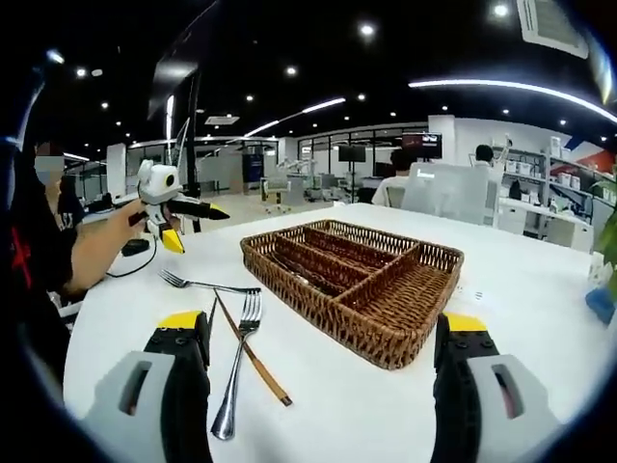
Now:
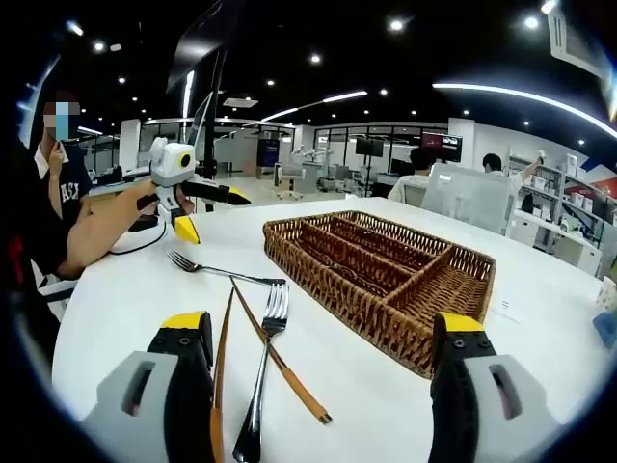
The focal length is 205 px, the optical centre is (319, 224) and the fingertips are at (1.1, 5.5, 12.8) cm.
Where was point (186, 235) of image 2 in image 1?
[173, 246]
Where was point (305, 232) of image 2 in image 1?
[279, 245]
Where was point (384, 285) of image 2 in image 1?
[348, 286]
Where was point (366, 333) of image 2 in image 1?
[327, 328]
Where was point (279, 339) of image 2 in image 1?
[252, 337]
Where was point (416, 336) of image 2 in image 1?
[364, 328]
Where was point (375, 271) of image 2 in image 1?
[339, 274]
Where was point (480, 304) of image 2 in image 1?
[440, 296]
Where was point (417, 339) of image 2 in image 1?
[365, 331]
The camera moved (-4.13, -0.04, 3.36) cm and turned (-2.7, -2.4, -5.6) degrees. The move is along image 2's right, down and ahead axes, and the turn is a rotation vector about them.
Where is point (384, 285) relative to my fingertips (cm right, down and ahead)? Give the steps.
Same point in image 1: (348, 286)
Lens distortion: too large to triangulate
Depth by eye: about 25.8 cm
Right of the camera: about 8.7 cm
Down from the camera: about 8.2 cm
Offset = (right, down, depth) - fingertips = (8.7, 8.2, 25.8) - (1.1, 5.5, 12.8) = (7.6, 2.7, 13.0) cm
Would closing now pinch that exact spot? no
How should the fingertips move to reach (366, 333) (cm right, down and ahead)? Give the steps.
Same point in image 1: (327, 328)
Lens distortion: too large to triangulate
Depth by eye: about 18.1 cm
Right of the camera: about 4.7 cm
Down from the camera: about 11.0 cm
Offset = (right, down, depth) - fingertips = (4.7, 11.0, 18.1) - (1.1, 5.5, 12.8) = (3.6, 5.5, 5.3) cm
Would closing now pinch that exact spot? no
